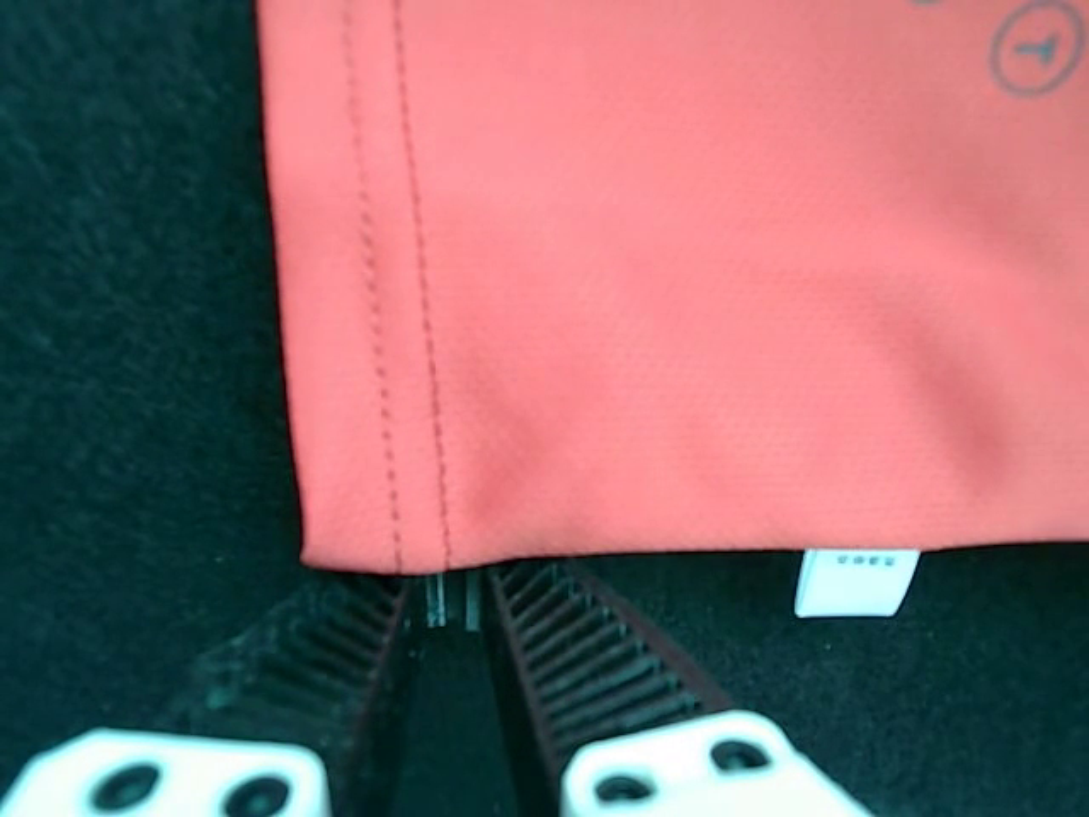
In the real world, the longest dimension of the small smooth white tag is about 0.7 inches.
